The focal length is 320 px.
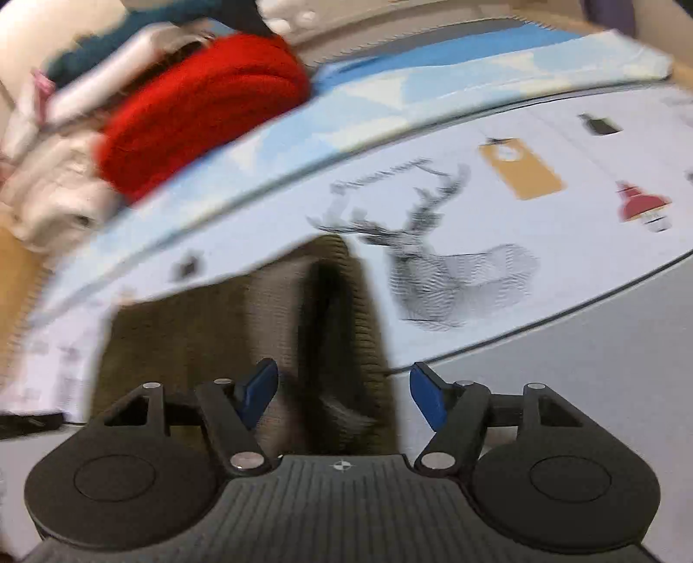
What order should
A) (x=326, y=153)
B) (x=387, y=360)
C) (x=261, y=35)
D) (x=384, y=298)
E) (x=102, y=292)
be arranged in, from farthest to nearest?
(x=261, y=35)
(x=102, y=292)
(x=326, y=153)
(x=384, y=298)
(x=387, y=360)

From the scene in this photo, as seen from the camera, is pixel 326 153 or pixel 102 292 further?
pixel 102 292

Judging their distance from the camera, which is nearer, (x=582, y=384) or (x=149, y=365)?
(x=582, y=384)

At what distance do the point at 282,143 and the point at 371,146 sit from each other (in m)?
0.201

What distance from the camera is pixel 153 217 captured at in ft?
2.055

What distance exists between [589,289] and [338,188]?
30.8 centimetres

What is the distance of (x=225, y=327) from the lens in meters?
0.221

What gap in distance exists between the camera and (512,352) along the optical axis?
0.198 metres

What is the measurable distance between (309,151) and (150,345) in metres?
0.372

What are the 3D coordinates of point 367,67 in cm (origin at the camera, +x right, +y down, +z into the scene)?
(6.2, -55.7, 67.2)

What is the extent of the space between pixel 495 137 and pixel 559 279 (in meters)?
0.231

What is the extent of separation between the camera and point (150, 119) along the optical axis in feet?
1.821

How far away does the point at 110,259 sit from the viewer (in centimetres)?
59.8

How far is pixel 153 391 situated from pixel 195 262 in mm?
393

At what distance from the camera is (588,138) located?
0.282 meters

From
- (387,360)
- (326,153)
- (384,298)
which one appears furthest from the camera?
(326,153)

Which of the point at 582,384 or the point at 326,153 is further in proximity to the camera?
the point at 326,153

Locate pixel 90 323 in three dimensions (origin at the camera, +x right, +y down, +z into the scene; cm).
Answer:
(-48.2, 6.4, 47.9)

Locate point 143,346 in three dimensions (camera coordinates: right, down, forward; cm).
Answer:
(-18.7, 5.2, 25.8)

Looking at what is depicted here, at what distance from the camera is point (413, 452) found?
0.604 ft

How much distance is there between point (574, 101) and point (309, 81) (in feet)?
1.797

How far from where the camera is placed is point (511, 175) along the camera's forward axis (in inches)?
11.66

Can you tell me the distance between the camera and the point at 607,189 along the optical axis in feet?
0.768
